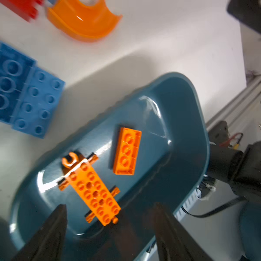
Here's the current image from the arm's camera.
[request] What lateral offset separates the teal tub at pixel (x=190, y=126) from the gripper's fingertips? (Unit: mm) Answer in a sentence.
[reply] The left/right displacement of the teal tub at pixel (x=190, y=126) relative to the tool tip is 123 millimetres to the right.
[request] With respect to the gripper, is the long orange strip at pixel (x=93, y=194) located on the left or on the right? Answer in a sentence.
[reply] From the hand's current position, the long orange strip at pixel (x=93, y=194) is to the left.
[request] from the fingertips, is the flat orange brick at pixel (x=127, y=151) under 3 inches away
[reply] No
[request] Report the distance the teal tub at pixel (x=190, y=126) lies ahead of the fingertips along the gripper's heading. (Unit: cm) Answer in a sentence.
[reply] In the pointing direction, the distance still to close between the jaws and the teal tub at pixel (x=190, y=126) is 14.0 centimetres.
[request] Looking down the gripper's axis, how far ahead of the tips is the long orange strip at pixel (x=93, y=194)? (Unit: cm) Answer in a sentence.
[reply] Projected onto the approach axis, the distance from the fingertips to the long orange strip at pixel (x=93, y=194) comes to 7.7 centimetres.
